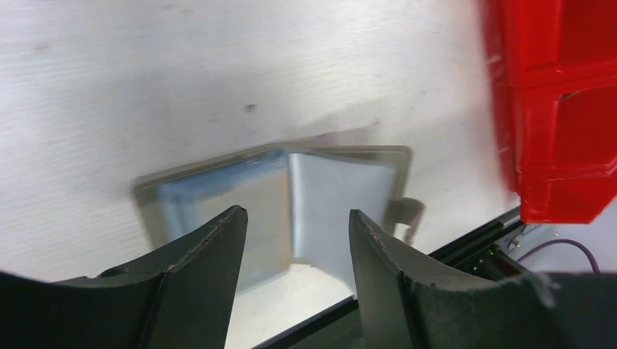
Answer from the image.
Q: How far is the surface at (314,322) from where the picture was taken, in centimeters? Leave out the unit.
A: 31.9
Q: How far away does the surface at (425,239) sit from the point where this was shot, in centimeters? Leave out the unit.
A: 34.9
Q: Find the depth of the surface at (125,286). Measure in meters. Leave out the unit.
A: 0.055
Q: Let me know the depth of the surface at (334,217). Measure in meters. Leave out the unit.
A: 0.212
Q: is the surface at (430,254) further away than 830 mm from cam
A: Nope
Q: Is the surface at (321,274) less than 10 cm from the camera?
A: Nope
